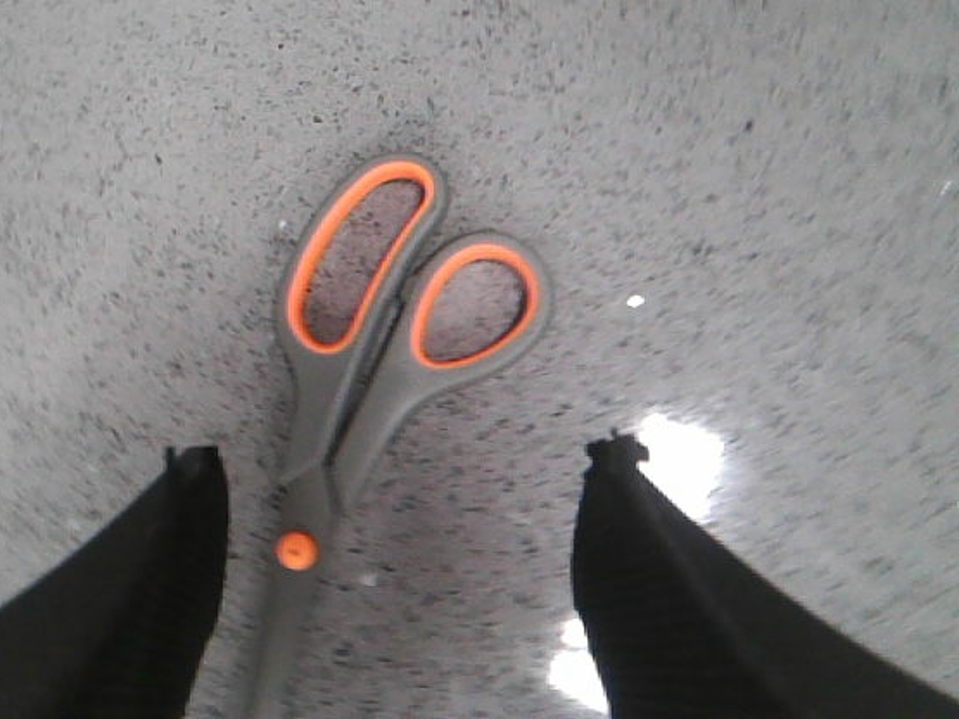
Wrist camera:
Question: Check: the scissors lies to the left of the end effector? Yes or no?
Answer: Yes

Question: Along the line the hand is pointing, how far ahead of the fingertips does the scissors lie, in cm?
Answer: 12.6 centimetres

